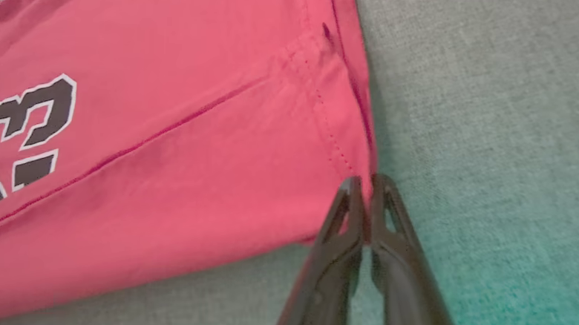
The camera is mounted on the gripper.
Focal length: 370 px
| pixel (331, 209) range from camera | 3.6 inches |
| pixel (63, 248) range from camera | 6.1 inches |
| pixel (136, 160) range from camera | 6.2 inches |
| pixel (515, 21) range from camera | 4.6 inches |
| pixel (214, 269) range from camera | 5.3 inches |
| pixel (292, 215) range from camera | 4.7 inches |
